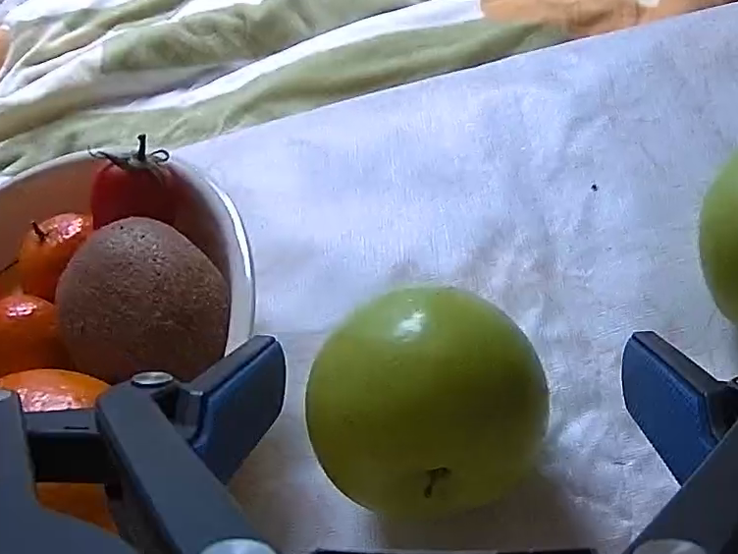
What would you say the width of the green apple seen at x=428, y=390 is? Measure in meters. Answer: 0.052 m
Give me the depth of the green apple seen at x=428, y=390. Measure in meters. Answer: 0.140 m
From this vantage point, how far off is the white cloth seen at x=543, y=181? Measure in meters. Answer: 0.240 m
Straight-line distance, the green apple seen at x=428, y=390 to the white cloth seen at x=543, y=181? Measure in meters. Answer: 0.113 m
